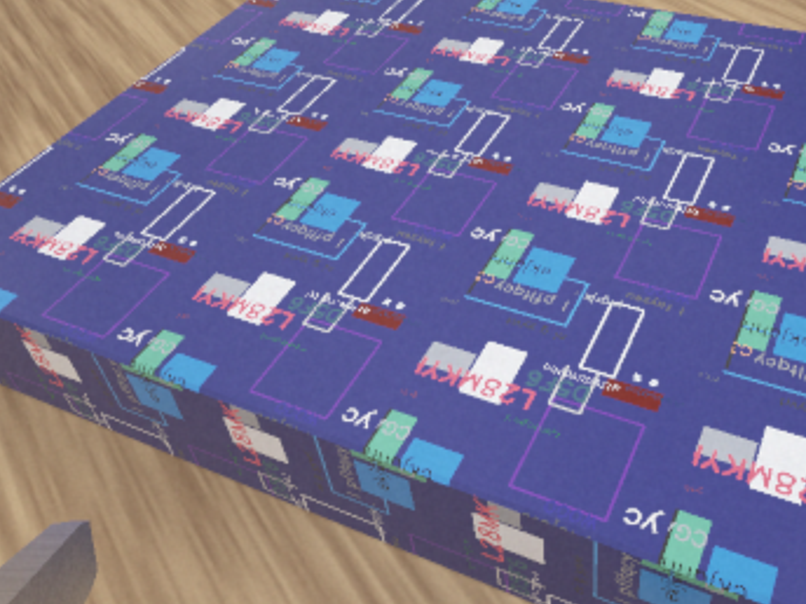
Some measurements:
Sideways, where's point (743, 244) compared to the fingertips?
right 4.4 cm
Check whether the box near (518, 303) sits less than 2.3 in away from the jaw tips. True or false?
false
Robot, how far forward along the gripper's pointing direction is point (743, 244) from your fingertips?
~9.2 cm
